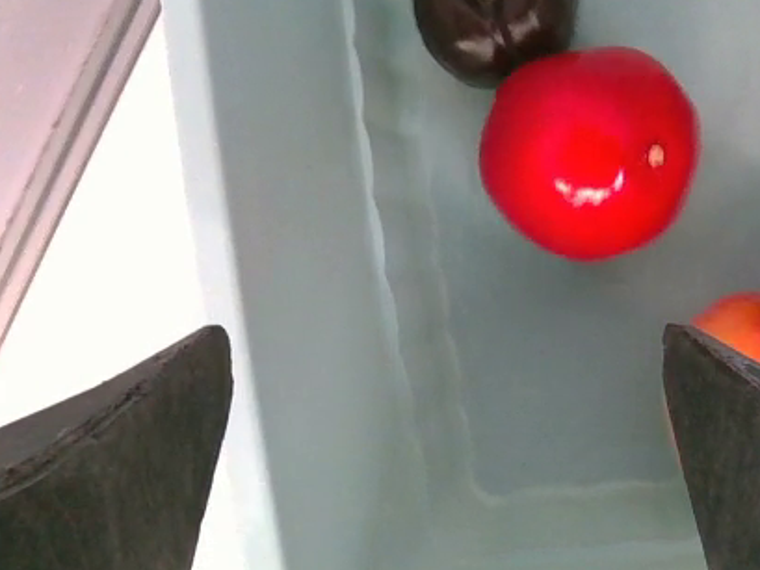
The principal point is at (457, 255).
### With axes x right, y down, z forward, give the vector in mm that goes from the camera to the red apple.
[41, -33, 232]

